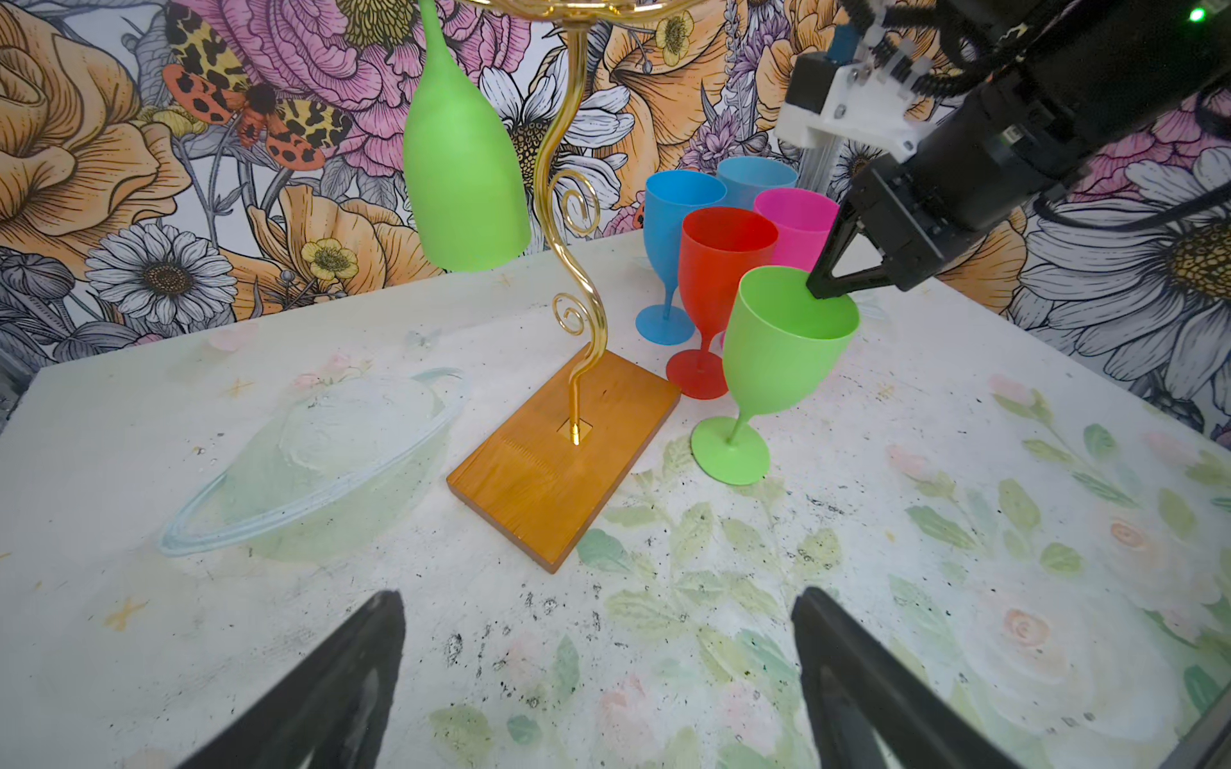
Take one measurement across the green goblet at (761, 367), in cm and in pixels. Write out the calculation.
Physical size ≈ 17.5 cm
Edge pixels: (703, 469), (807, 290)
Apparent size = √((807 − 703)² + (469 − 290)²) = 207 px
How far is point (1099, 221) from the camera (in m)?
0.525
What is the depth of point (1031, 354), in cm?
52.5
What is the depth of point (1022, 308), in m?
0.613
